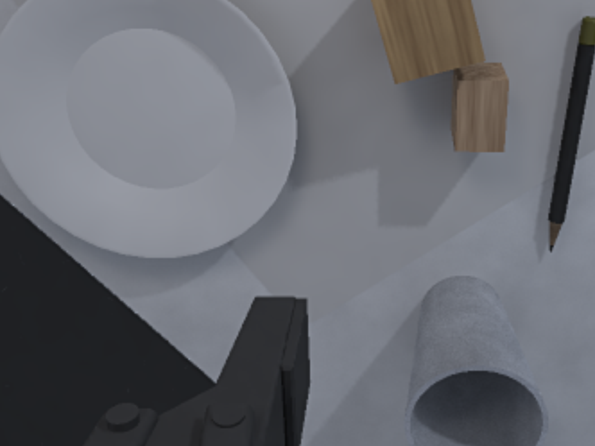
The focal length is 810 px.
**Could you estimate how far the block at (x=427, y=20) is from the fingertips of the gripper? [cm] Number only.**
28.0

**Is the pen at (x=572, y=124) to the gripper's left or to its right?**
right

**Compute the distance along the gripper's forward axis from the finger tips to the block at (x=479, y=108). [cm] Number only.**
29.2

**How far does the TCP still need to travel forward to reach the level of the plate at (x=140, y=111)? [cm] Number only.**
32.5

**Identify whether the plate at (x=140, y=111) is left or right of the gripper in the image.**
left

**How much more forward travel do the fingers need to be level with the pen at (x=572, y=124)? [cm] Number only.**
31.9

